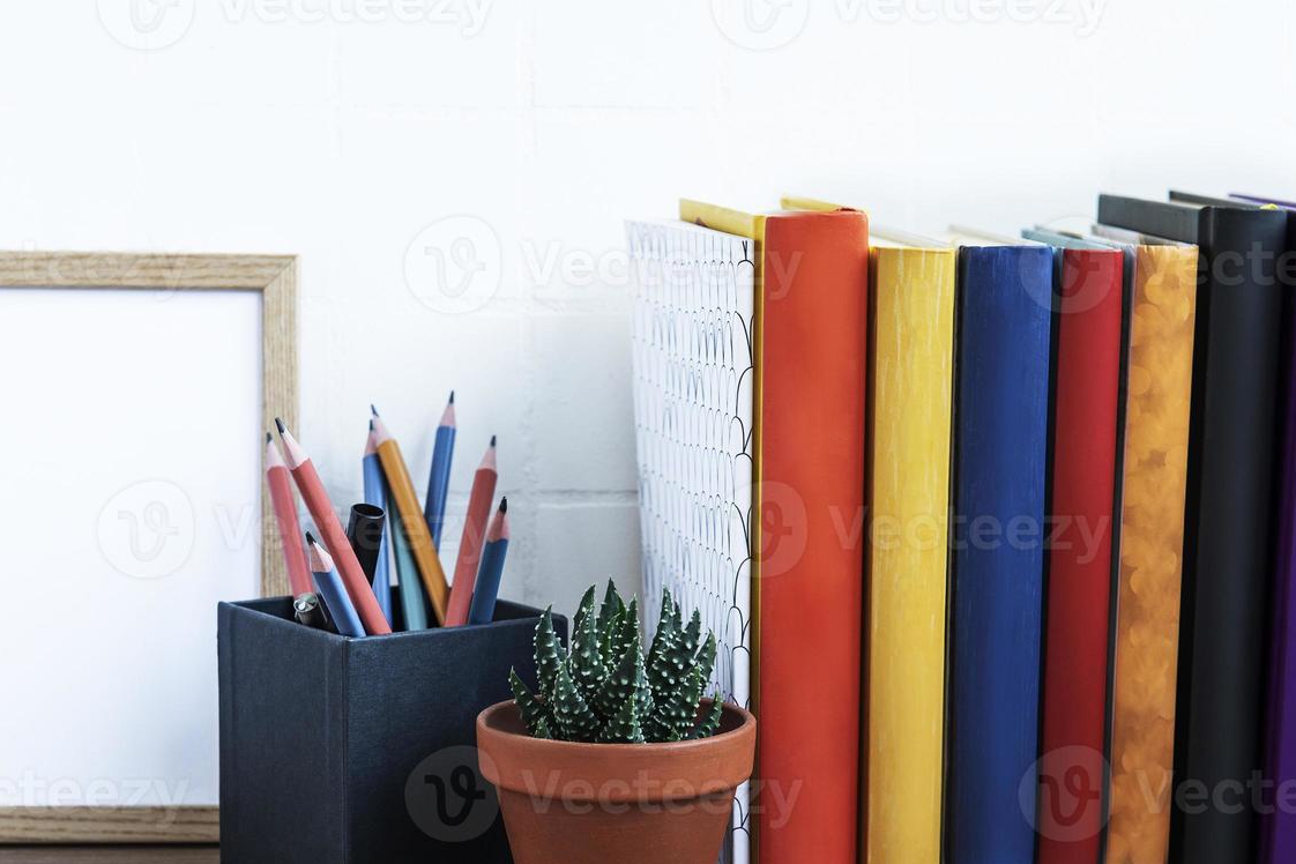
(1) Could you estimate how far the terracotta flower pot at x=613, y=819 is from the camera (millimetres)?
Solution: 741 millimeters.
(2) Edge to edge, how wide is the pink pencil at x=332, y=533 (millimetres)?
Solution: 7 millimeters.
